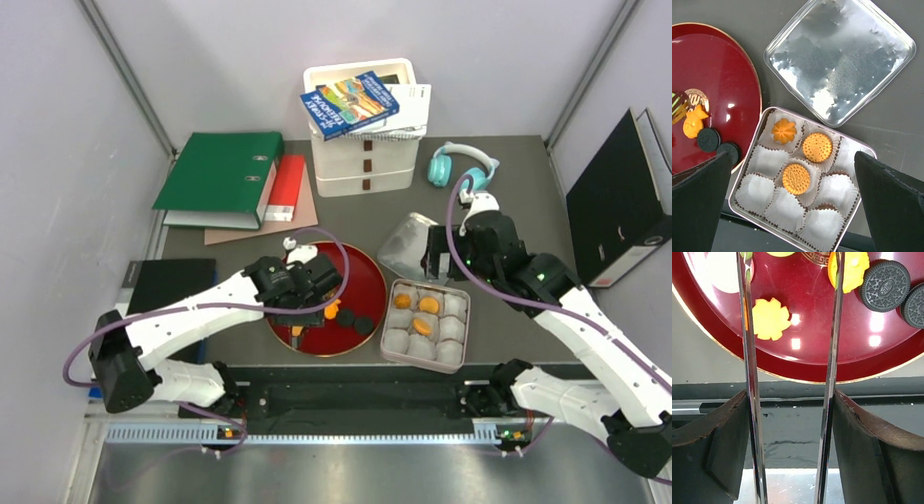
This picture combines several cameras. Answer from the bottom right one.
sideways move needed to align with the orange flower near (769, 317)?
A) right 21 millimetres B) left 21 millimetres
B) left 21 millimetres
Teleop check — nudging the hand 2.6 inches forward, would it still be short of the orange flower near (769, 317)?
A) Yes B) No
A) Yes
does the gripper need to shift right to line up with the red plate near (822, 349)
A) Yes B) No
A) Yes
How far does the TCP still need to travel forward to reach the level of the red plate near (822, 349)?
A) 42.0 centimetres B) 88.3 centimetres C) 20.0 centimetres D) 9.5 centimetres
D) 9.5 centimetres
